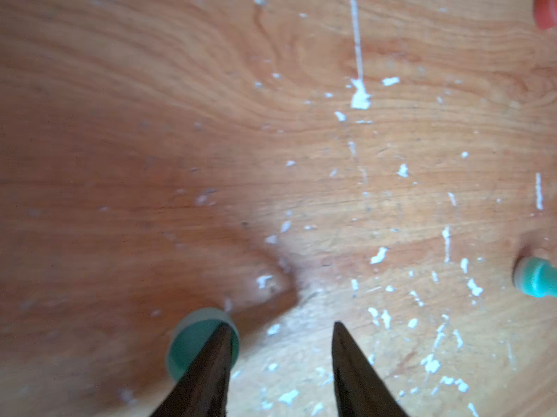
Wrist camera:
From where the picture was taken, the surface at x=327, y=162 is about 107 mm away.
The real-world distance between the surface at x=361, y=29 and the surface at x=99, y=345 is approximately 160 mm.
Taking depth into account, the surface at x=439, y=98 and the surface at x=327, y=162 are 80 mm apart.
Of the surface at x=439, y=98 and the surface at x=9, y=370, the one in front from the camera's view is the surface at x=9, y=370.
